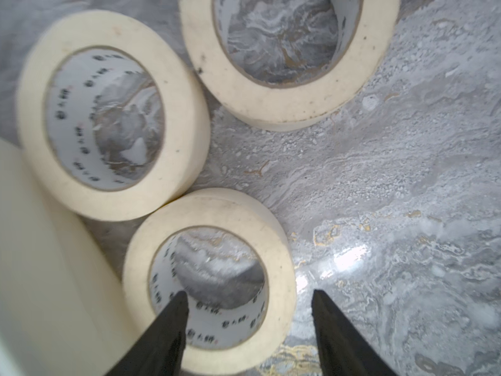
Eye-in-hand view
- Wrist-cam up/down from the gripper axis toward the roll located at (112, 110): Up.
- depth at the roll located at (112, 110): 0.164 metres.
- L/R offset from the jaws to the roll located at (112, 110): Left by 0.110 metres.
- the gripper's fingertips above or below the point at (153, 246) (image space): Below.
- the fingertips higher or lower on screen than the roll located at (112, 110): Lower.
